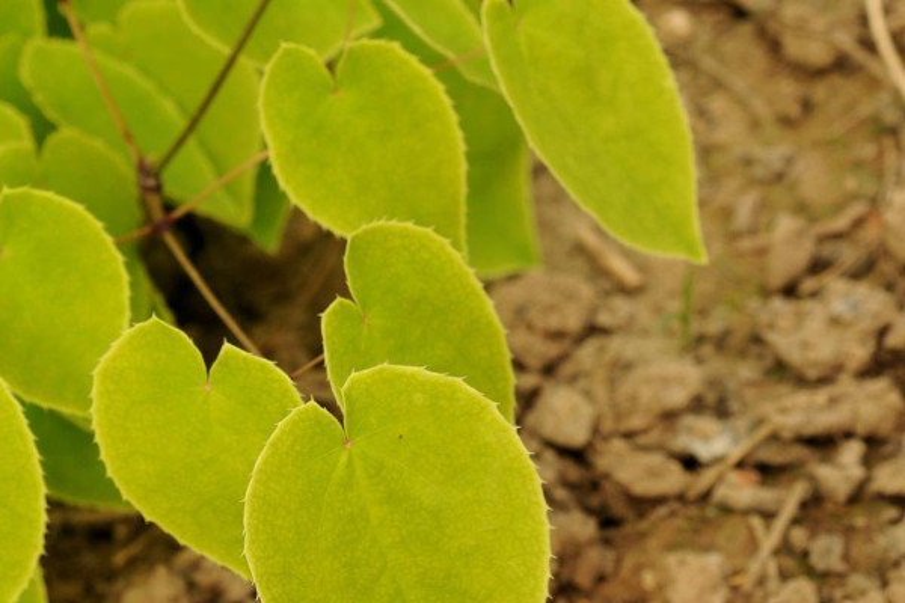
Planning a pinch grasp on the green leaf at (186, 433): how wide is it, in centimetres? 3.5 cm
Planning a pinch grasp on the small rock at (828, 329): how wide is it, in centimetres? 1.8 cm
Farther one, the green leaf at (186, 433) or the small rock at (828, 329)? the small rock
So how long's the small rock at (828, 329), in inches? 1.1 in
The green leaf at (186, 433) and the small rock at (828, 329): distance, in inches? 6.3 in
